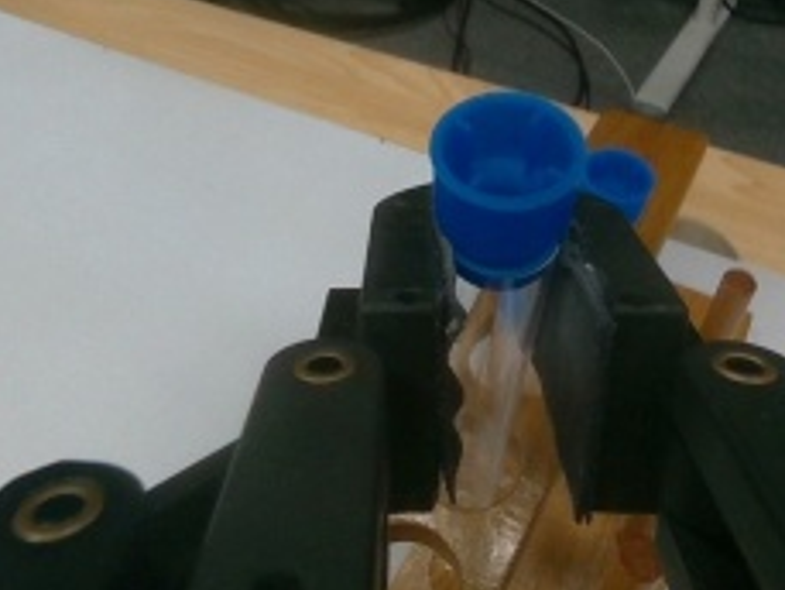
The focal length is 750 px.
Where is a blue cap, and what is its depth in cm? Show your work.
Position in the image: (505, 145)
Opposite edges: (507, 94), (507, 282)
Size in the image = 282 - 94 = 188 px
Real size: about 1.9 cm
Distance = focal length * real size / size in the image = 750 * 1.9 / 188 = 7.6 cm
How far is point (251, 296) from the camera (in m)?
0.308
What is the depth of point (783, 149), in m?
1.351
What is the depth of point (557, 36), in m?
1.652
